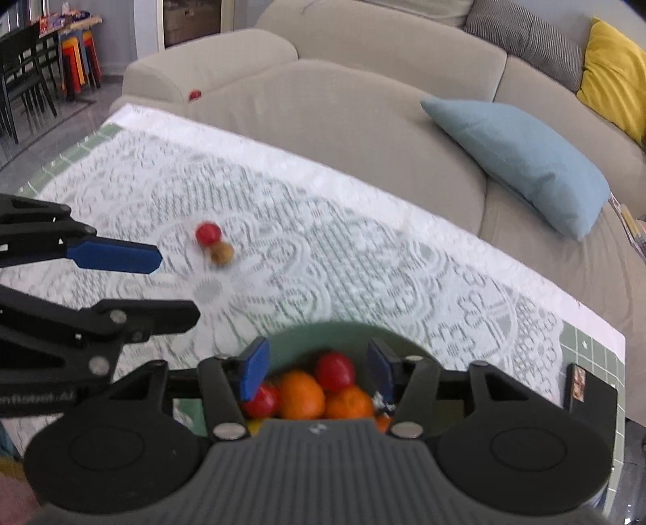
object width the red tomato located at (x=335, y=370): 3.1 centimetres.
